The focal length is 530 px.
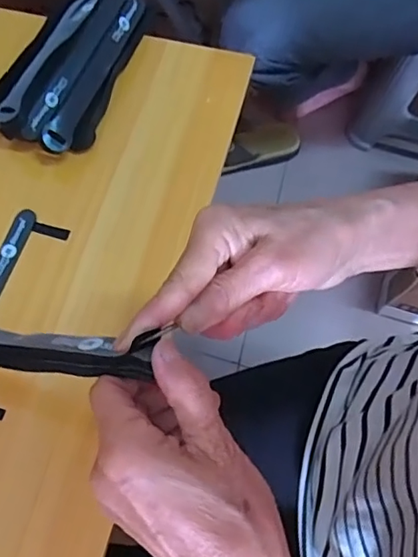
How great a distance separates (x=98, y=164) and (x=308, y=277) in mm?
326

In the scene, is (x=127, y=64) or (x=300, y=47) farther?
(x=300, y=47)

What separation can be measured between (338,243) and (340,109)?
0.96 m

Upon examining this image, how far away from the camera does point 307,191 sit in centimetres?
108.9

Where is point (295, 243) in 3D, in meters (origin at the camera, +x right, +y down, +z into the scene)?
(0.041, -0.018, 0.265)

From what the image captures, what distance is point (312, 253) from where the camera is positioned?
10.45 inches

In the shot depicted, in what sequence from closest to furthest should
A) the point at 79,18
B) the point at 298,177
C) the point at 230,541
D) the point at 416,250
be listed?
the point at 230,541 < the point at 416,250 < the point at 79,18 < the point at 298,177

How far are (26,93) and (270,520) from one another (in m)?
0.41

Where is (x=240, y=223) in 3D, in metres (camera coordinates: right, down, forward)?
(0.015, -0.028, 0.269)

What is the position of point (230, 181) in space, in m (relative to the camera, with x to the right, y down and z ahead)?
(0.040, -0.196, 1.065)

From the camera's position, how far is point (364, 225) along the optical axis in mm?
282

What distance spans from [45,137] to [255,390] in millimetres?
316

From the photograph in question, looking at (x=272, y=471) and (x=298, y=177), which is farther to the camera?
(x=298, y=177)

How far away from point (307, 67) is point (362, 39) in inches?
3.21

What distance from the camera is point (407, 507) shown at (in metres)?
0.32

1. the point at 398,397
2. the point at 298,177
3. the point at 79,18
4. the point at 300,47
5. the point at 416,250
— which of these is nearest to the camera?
the point at 416,250

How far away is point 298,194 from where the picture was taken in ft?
3.54

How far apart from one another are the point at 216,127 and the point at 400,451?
34.1 cm

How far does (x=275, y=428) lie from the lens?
20.97 inches

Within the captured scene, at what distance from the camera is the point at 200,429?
0.23 m

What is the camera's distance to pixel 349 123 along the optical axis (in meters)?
1.16

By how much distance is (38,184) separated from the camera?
508mm

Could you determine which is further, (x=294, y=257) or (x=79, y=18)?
(x=79, y=18)
